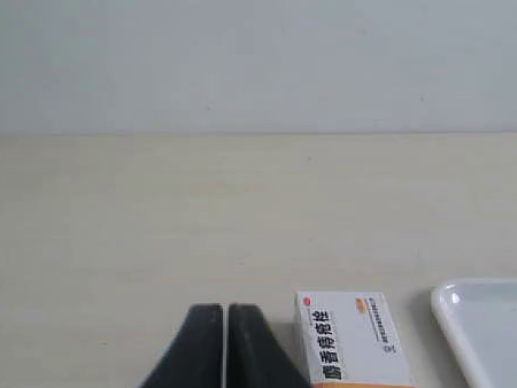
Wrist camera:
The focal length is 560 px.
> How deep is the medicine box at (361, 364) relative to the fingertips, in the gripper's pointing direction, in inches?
5.7 in or so.
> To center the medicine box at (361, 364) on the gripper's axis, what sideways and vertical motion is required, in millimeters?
Move the gripper 70 mm to the right and 115 mm down.
